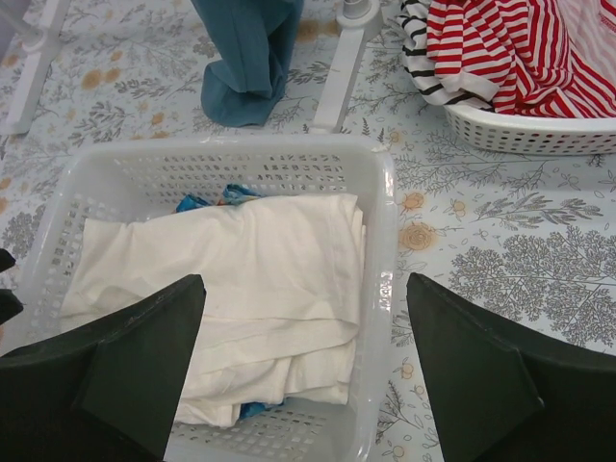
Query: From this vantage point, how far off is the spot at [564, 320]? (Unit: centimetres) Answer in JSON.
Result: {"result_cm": 32.2}
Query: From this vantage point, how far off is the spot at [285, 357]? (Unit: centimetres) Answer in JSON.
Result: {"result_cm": 32.4}
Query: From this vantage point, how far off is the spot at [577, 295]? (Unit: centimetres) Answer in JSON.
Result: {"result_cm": 32.5}
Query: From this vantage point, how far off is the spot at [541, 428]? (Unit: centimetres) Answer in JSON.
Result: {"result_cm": 6.5}
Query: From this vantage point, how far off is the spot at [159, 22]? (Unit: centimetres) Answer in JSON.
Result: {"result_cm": 60.2}
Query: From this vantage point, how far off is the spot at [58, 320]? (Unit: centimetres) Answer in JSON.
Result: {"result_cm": 38.2}
